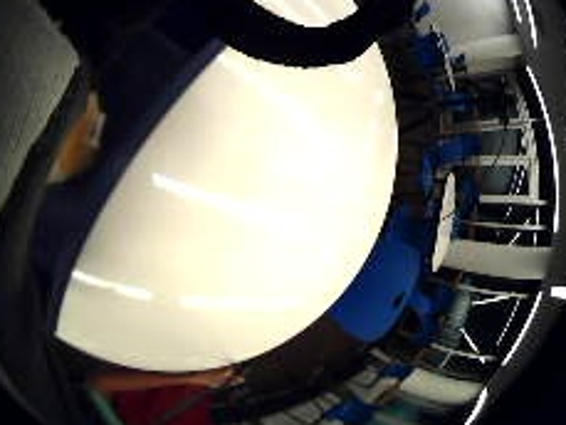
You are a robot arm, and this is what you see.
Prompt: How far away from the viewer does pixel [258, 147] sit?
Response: Depth: 26.0 cm.

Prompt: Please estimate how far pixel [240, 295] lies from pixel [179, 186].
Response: Roughly 20.5 cm in a straight line.

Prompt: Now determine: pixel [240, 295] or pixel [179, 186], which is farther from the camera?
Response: Pixel [240, 295] is the more distant one.

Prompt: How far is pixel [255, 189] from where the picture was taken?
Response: Around 27.4 cm.

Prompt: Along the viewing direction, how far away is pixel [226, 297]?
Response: Estimated at 28.5 cm.

